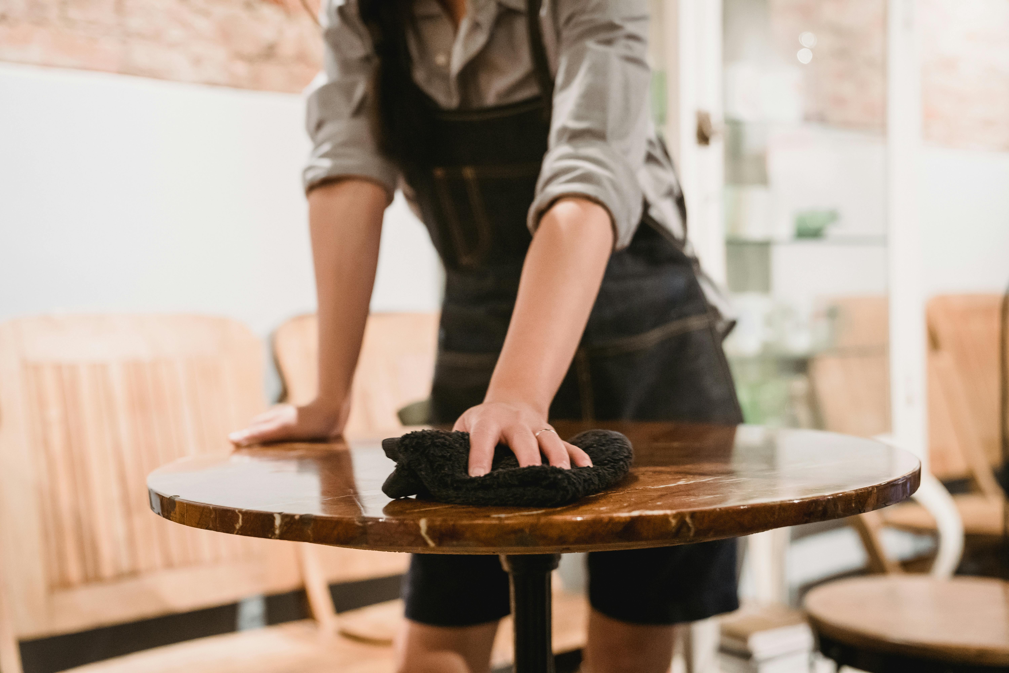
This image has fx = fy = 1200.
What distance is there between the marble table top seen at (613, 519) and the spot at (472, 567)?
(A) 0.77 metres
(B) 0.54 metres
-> (B) 0.54 metres
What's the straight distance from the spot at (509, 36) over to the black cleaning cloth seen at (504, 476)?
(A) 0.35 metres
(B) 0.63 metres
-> (B) 0.63 metres
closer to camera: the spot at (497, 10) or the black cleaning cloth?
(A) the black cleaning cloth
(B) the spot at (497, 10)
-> (A) the black cleaning cloth
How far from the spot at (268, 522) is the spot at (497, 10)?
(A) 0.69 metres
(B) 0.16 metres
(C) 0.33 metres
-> (A) 0.69 metres
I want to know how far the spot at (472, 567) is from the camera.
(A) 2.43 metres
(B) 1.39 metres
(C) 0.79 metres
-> (B) 1.39 metres
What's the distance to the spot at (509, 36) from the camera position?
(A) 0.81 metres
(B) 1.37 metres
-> (B) 1.37 metres
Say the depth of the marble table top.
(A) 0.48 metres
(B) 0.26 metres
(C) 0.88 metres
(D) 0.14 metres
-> (C) 0.88 metres
